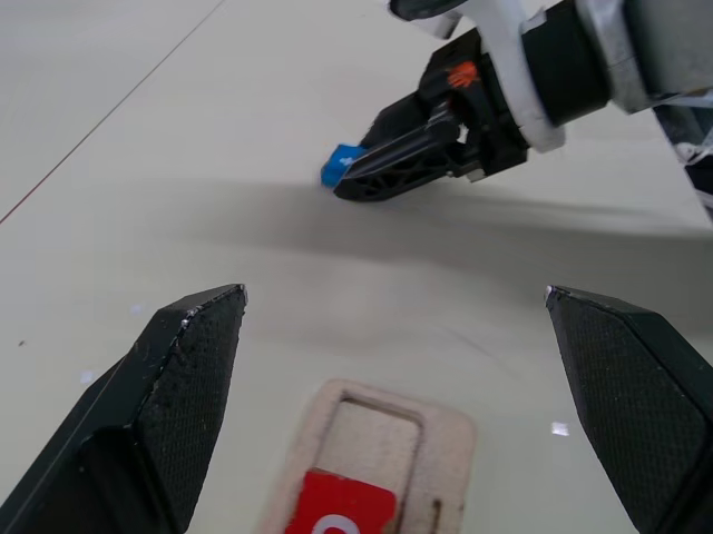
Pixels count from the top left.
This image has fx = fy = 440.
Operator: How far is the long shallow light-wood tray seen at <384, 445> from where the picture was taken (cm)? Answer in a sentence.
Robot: The long shallow light-wood tray seen at <384, 445> sits 15.4 centimeters from the camera.
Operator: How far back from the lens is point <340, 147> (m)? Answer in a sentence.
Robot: In camera coordinates, point <340, 147> has a depth of 0.251 meters.
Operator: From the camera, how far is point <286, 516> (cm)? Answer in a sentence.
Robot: The estimated depth of point <286, 516> from the camera is 14.0 centimeters.
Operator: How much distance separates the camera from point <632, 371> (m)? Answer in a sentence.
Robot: In this image, the depth of point <632, 371> is roughly 0.070 meters.
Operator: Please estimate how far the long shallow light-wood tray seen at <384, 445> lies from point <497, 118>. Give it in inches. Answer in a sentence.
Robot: The Euclidean distance from the long shallow light-wood tray seen at <384, 445> to point <497, 118> measures 5.6 inches.
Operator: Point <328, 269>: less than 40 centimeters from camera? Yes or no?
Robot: yes
